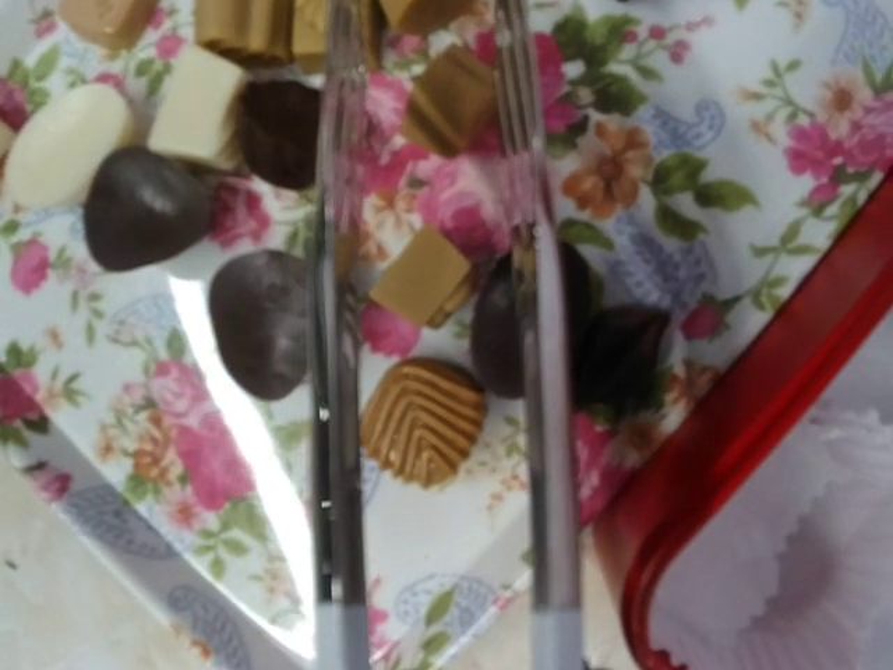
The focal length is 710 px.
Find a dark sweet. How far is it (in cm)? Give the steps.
Pixel: (258, 292)
Opposite edges: (258, 251), (258, 397)
Size in pixels = 397 - 251 = 146 px
True size ≈ 3.3 cm
Distance = focal length × true size / size in pixels = 710 × 3.3 / 146 = 16.0 cm
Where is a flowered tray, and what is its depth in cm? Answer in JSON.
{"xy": [720, 129], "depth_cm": 16.5}
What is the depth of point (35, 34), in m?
0.185
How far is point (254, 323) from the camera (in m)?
0.154
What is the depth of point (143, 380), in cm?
18.2
